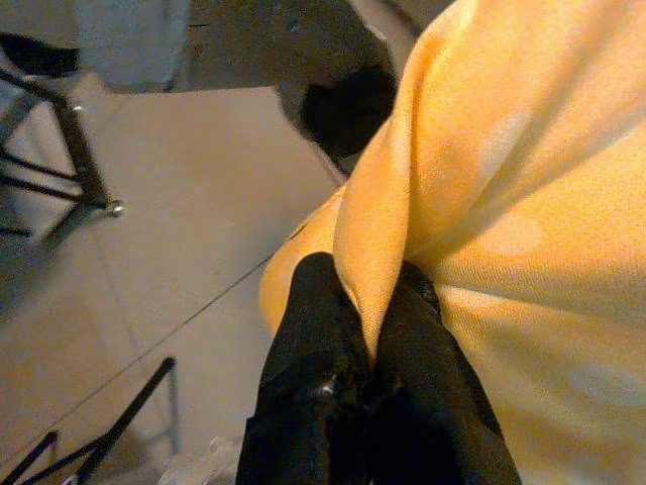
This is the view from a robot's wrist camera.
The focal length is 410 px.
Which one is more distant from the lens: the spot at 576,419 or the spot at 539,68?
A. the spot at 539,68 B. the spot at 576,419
B. the spot at 576,419
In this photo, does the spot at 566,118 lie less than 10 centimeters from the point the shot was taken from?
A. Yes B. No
A. Yes
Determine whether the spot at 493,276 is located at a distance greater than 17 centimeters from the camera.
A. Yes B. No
B. No
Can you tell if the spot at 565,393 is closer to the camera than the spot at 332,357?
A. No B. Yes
A. No
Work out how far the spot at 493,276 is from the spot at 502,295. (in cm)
0.6 centimeters
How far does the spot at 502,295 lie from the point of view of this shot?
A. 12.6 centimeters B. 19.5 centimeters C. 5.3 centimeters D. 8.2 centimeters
D. 8.2 centimeters
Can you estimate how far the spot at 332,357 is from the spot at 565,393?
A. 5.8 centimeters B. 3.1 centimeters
A. 5.8 centimeters
